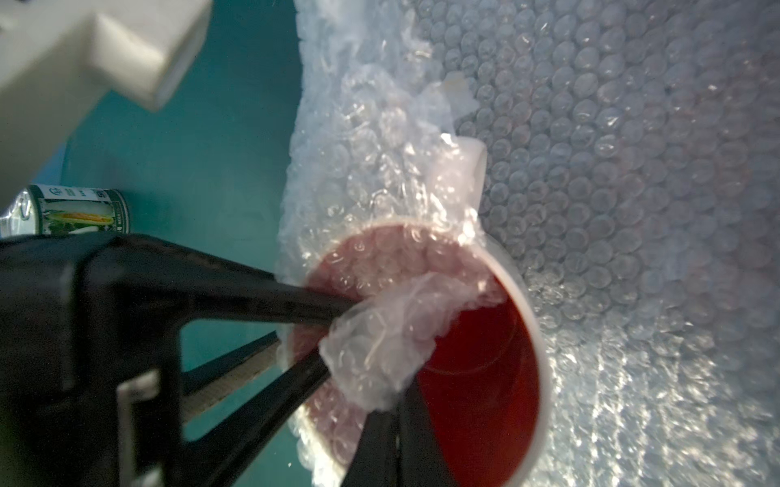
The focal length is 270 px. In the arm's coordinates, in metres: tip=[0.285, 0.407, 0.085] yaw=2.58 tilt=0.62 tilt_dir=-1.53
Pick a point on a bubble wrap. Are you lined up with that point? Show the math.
Bubble wrap: at (624, 120)
Spot straight below the gripper: (436, 329)
Offset right in the picture ≈ 0.088 m
Offset up in the picture ≈ 0.099 m
Picture right, in the arm's axes = (cos(yaw), sin(yaw)) = (cos(2.58), sin(2.58)) = (-0.846, 0.533)
Picture up, in the arm's axes = (-sin(yaw), cos(yaw)) = (-0.533, -0.846)
Move = offset right · picture right + offset up · picture up = 0.088 · (-0.846, 0.533) + 0.099 · (-0.533, -0.846) = (-0.127, -0.037) m
Target = tip + move = (0.285, 0.407) + (-0.127, -0.037) = (0.158, 0.370) m
Distance to move = √((-0.127)² + (-0.037)²) = 0.132 m
Lined up (within 0.02 m)? 0.132 ≥ 0.02, so no
